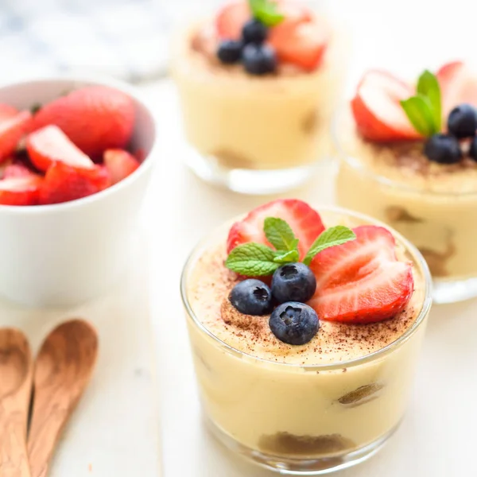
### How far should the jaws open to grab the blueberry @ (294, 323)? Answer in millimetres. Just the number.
16

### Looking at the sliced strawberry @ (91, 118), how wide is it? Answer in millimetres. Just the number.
29

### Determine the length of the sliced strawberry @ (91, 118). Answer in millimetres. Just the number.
41

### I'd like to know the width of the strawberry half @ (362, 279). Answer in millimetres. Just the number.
35

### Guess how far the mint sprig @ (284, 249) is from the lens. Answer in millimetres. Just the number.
381

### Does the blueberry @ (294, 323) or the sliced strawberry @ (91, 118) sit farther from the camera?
sliced strawberry

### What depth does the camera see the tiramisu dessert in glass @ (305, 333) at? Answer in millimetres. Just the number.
353

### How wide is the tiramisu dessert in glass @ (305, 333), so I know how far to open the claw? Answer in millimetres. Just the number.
88

